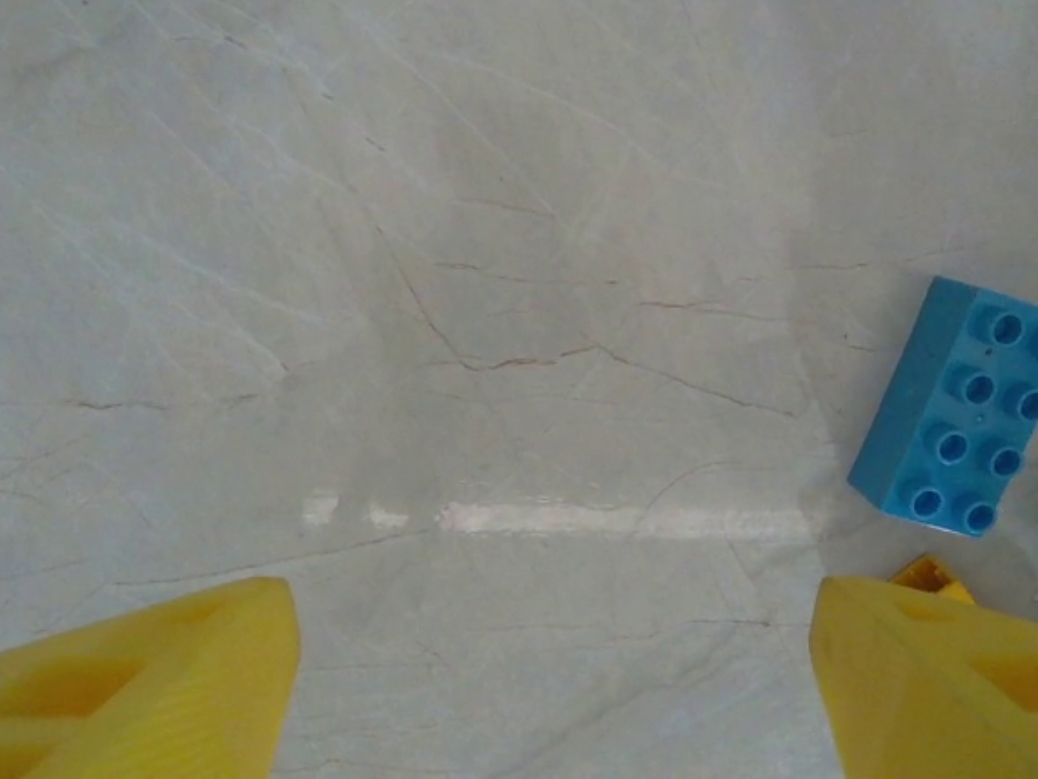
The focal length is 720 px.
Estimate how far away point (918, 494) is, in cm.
18.2
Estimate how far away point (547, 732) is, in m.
0.221
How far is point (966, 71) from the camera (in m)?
0.180
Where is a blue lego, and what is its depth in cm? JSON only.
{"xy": [986, 355], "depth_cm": 17.9}
